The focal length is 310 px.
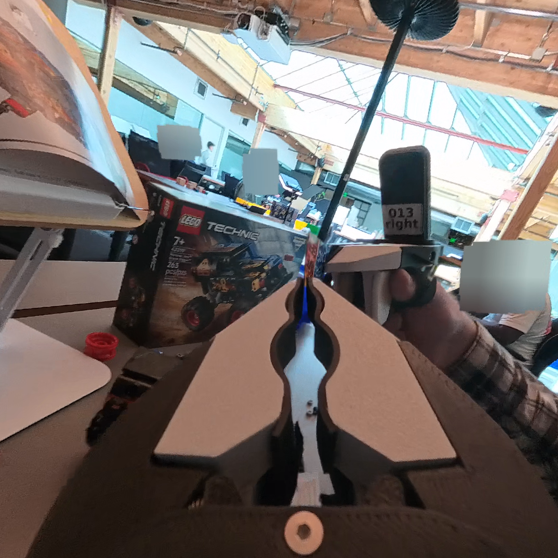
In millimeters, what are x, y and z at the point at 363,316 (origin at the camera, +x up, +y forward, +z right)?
(-14, 103, 29)

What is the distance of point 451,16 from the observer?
4.611 feet

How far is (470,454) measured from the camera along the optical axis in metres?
0.057

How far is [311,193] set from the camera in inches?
151.29

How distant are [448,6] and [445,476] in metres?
1.848

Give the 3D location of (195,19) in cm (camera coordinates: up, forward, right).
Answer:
(388.9, 548.5, -121.8)

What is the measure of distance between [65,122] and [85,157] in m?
0.023

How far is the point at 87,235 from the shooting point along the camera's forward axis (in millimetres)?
1267

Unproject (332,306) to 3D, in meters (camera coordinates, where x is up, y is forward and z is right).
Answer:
(-0.011, 0.110, 0.020)

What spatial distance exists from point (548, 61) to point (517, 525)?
4.838 m

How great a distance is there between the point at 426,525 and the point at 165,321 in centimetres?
40.2

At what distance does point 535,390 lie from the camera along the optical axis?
266 mm

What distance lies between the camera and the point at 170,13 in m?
5.714

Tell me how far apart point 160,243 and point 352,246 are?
0.823 feet

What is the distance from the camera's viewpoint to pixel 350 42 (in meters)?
4.348

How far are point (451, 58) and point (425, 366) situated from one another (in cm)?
483.0

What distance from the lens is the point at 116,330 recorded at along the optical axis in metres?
0.425

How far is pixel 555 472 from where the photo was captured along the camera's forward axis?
245mm
